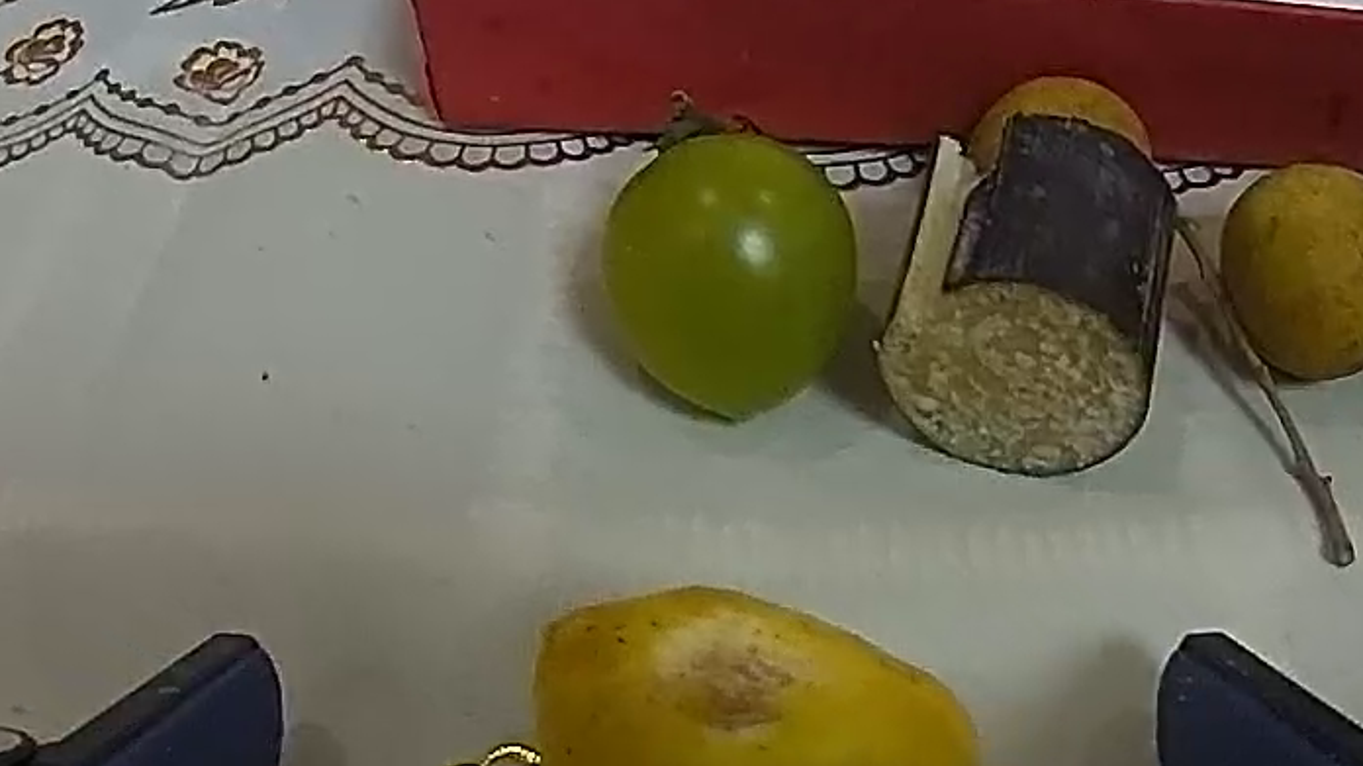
Would a small pan to the right move the shallow red cardboard tray near [1228, 83] closer to the edge of the picture?
[a] yes
[b] no
[b] no
Is the part of the shallow red cardboard tray near [1228, 83] lost if only the right half of the frame is kept?
[a] yes
[b] no
[b] no
